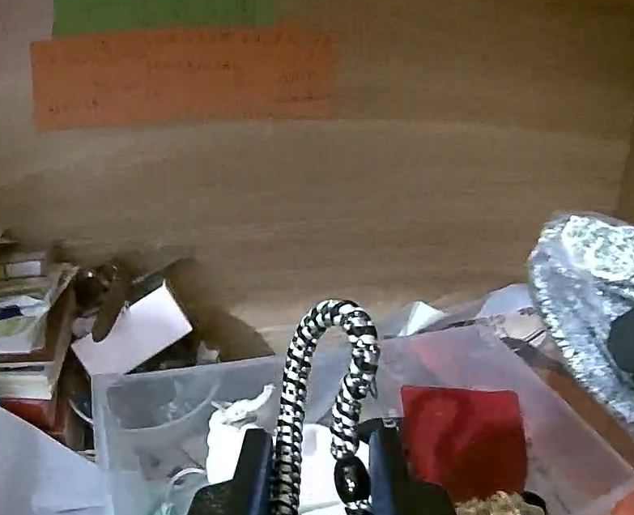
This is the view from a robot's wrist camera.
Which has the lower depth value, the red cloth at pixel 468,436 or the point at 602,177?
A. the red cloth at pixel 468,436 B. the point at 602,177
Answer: A
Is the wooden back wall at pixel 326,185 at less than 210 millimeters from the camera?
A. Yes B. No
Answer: B
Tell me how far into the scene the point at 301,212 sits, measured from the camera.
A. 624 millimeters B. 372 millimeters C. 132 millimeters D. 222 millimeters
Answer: B
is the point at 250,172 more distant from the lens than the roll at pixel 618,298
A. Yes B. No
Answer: A
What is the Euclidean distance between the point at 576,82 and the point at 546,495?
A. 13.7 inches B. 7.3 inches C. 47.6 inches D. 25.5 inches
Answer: A
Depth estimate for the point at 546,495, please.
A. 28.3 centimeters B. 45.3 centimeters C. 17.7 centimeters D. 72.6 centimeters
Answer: A
